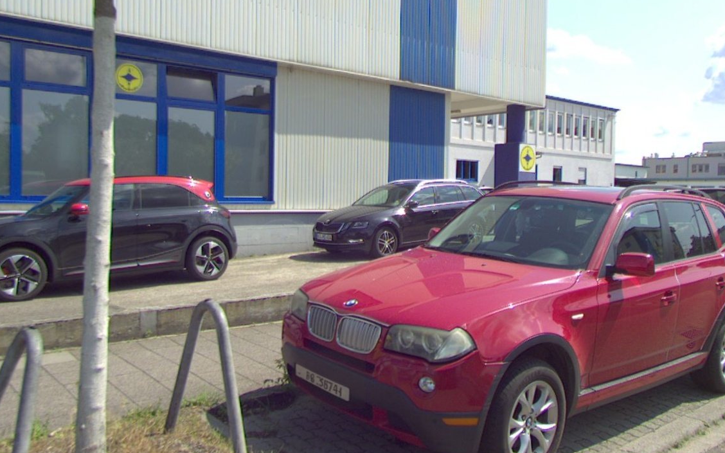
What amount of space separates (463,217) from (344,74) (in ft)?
32.8

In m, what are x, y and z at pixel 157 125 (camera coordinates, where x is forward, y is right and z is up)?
(11.84, -3.82, 1.81)

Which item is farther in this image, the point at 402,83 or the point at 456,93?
the point at 456,93

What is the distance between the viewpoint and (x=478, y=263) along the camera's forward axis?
162 inches

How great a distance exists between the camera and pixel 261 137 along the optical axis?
1334 cm

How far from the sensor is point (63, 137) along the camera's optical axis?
10892mm

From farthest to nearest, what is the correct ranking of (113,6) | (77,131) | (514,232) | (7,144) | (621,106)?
(621,106) > (77,131) > (7,144) > (514,232) > (113,6)

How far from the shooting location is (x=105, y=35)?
2.86 m

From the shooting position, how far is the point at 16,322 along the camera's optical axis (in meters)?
6.78

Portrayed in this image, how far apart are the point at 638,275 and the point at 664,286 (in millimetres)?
280

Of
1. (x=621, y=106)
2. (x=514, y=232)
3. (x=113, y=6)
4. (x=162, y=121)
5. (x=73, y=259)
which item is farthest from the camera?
(x=621, y=106)

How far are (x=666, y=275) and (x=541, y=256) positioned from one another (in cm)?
102

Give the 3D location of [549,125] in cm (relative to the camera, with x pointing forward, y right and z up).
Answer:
(4269, 1248, 651)

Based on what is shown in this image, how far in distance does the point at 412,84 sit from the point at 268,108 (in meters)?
4.28

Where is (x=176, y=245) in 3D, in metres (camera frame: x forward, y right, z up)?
(9.66, -2.82, -0.28)

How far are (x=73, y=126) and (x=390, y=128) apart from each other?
7.42 meters

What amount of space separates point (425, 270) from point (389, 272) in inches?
9.0

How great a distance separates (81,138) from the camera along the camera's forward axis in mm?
11092

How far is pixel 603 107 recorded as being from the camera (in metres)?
47.0

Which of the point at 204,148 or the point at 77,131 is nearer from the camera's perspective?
the point at 77,131

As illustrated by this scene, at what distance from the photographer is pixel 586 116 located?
45.7 m

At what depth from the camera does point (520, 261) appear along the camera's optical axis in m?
4.12
